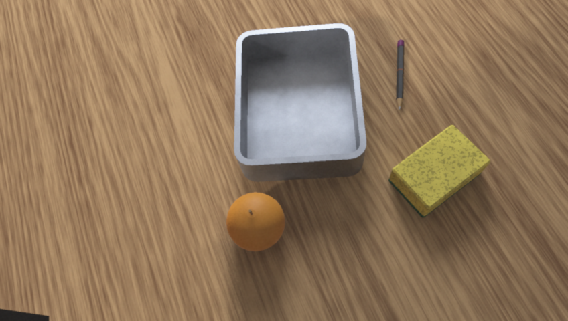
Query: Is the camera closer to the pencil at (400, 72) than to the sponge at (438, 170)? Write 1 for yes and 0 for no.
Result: 0
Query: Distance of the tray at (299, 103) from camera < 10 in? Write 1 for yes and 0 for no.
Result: 0
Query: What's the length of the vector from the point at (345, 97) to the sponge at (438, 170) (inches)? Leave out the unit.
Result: 5.8
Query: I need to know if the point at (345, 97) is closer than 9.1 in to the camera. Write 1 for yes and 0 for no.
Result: 0
